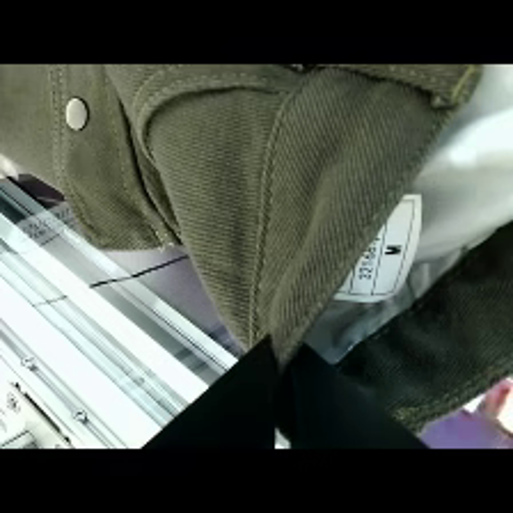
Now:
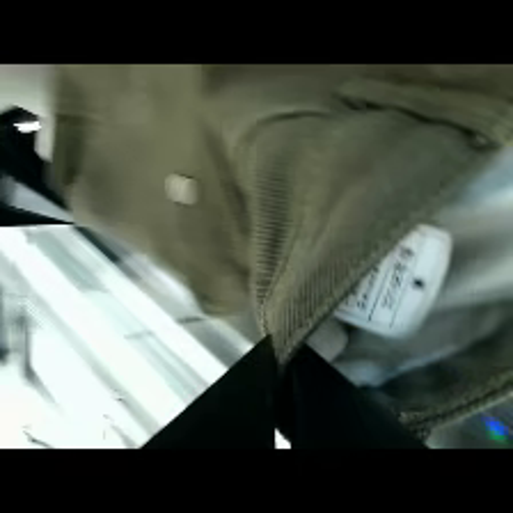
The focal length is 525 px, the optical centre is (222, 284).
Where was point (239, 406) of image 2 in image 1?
on the gripper
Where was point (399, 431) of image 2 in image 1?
on the gripper
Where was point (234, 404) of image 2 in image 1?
on the gripper
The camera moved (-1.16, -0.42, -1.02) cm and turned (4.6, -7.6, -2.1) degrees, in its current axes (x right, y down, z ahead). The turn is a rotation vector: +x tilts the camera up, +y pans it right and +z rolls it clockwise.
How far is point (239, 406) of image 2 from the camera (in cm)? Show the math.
Match in image 1: it moves with the camera, so can't triangulate
Depth by eye ≈ 11.4 cm
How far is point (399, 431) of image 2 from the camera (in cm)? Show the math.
Match in image 1: it moves with the camera, so can't triangulate
Depth by eye ≈ 10.5 cm
